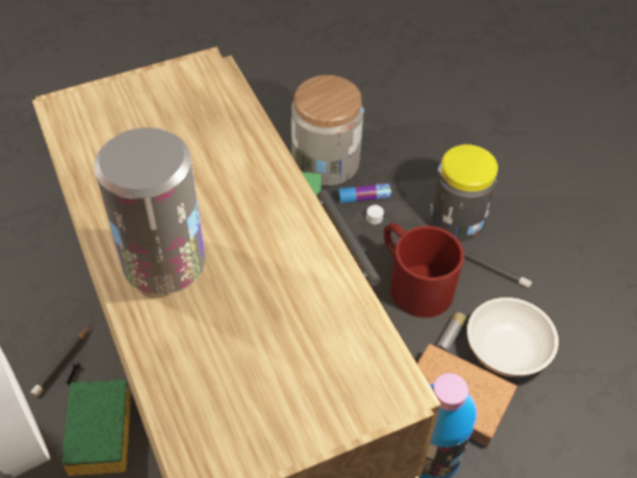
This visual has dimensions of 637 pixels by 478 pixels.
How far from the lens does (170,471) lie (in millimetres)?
565

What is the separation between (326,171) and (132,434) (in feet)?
1.32

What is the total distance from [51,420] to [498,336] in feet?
1.63

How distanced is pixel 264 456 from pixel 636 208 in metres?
0.70

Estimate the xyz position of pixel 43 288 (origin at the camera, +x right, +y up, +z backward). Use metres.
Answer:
(-0.324, -0.058, -0.993)

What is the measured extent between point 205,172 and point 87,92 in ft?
0.52

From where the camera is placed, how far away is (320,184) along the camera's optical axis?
1.06 m

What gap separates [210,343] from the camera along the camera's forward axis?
2.054 feet

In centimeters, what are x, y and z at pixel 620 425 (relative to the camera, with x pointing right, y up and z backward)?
(31.7, -19.6, -89.8)

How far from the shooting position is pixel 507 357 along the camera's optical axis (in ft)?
3.09

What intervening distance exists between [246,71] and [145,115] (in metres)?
0.48

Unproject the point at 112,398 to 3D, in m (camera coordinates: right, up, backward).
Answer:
(-0.213, -0.165, -0.872)

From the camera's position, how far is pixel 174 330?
63.3 centimetres

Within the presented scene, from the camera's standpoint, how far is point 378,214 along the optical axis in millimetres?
1055

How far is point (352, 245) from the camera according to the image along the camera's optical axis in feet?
2.52

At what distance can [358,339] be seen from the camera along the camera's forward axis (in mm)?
631

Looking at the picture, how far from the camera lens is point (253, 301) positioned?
65.0 cm
